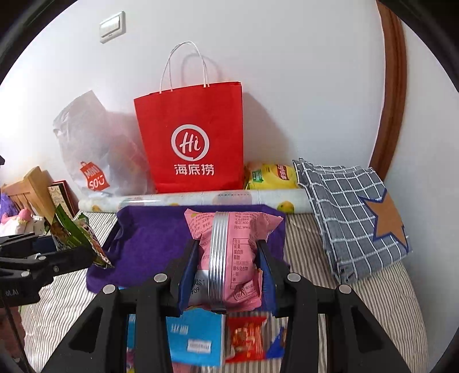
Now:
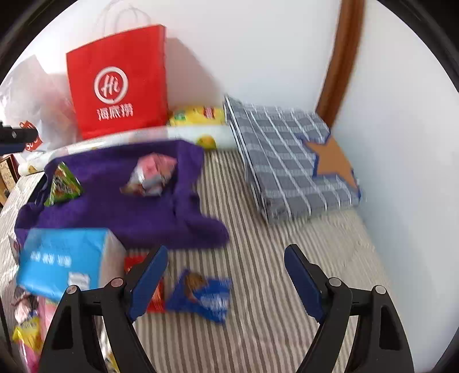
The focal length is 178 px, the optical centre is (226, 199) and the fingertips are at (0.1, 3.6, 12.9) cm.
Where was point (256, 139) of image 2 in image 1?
[331, 209]
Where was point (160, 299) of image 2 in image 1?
[261, 351]
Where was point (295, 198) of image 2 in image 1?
[361, 262]
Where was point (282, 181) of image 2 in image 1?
[351, 246]
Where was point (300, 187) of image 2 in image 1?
[364, 251]
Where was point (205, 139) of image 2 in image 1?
[284, 204]
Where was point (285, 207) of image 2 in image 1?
[353, 271]
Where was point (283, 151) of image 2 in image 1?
[350, 215]
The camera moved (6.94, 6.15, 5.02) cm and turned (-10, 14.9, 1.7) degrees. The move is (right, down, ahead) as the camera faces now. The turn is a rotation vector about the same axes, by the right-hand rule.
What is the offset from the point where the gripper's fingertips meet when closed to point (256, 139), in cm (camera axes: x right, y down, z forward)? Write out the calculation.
Same point in image 1: (331, 209)
Lens distortion: too large to triangulate
Depth ≈ 29.2 cm
Right of the camera ≈ 5.2 cm
Down from the camera ≈ -10.3 cm
Offset = (right, down, depth) - fingertips = (5.2, -10.3, 29.2) - (0.1, 3.6, 12.9) = (5.1, -13.9, 16.3) cm
Between the fingers? no
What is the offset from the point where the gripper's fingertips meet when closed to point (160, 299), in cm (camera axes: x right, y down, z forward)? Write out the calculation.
Same point in image 1: (261, 351)
Lens distortion: too large to triangulate
Depth ≈ 14.8 cm
Right of the camera ≈ -6.6 cm
Down from the camera ≈ 10.0 cm
Offset = (right, down, depth) - fingertips = (-6.6, 10.0, 14.8) - (0.1, 3.6, 12.9) = (-6.7, 6.4, 1.9) cm
Between the fingers? no
